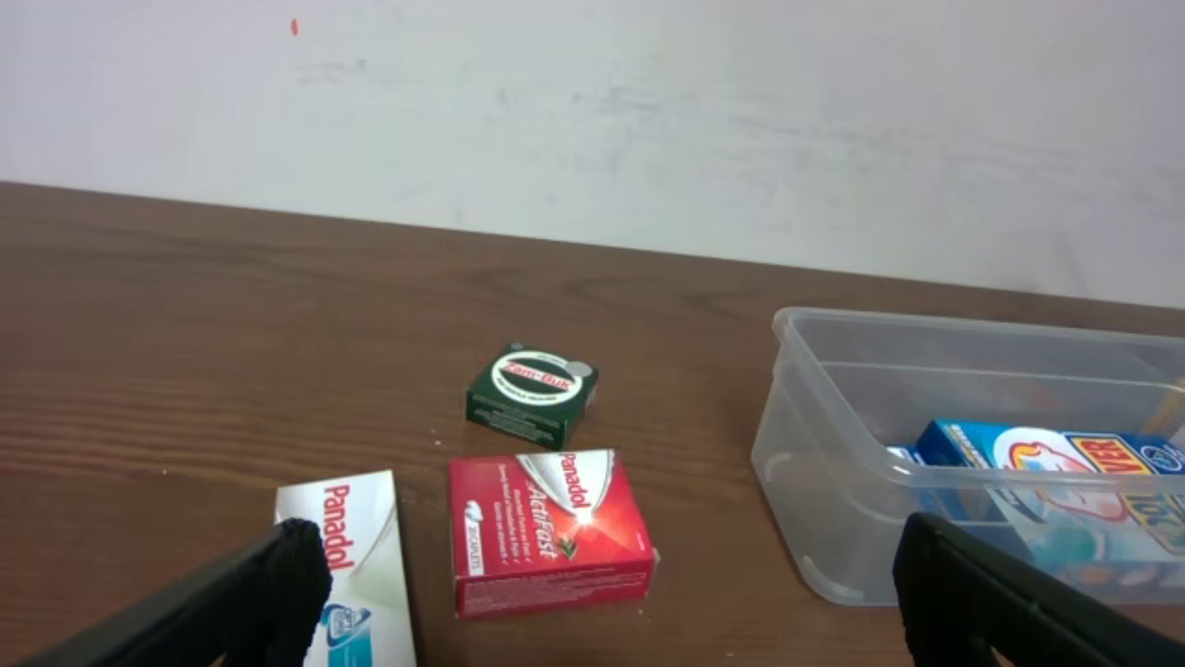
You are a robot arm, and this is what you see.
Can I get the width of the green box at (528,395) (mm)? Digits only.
69
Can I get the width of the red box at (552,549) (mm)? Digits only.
85
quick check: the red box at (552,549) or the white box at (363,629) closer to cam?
white box
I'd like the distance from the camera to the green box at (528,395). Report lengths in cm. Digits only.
35.8
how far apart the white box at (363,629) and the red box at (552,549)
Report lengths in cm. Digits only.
8.0
